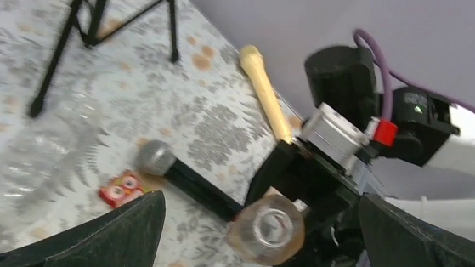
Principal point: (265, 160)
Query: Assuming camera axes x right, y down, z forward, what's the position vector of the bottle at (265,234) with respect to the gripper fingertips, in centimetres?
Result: 0.2, 4.5, 13.4
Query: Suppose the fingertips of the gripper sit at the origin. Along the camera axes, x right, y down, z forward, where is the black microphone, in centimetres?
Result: -14.9, -1.9, 30.7
